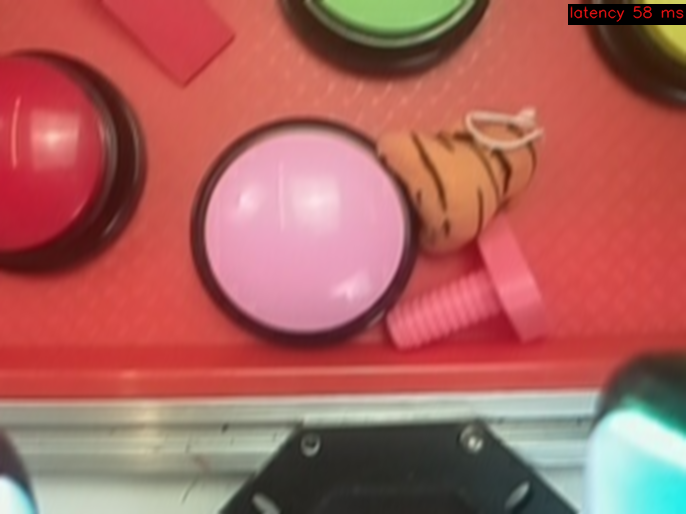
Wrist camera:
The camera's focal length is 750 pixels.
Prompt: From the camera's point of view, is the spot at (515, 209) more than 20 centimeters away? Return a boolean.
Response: true

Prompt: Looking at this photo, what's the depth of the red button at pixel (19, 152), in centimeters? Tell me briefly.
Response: About 25.7 centimeters from the camera.

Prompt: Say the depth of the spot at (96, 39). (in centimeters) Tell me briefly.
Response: 29.0 centimeters.

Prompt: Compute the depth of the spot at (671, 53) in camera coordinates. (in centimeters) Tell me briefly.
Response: About 27.0 centimeters.

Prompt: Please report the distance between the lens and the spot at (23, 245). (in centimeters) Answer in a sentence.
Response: The depth is 26.4 centimeters.

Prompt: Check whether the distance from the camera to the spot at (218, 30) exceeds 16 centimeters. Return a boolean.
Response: true

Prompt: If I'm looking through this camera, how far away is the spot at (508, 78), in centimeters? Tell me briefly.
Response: 29.3 centimeters from the camera.

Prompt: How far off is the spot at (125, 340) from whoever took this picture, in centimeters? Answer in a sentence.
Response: Its depth is about 28.9 centimeters.

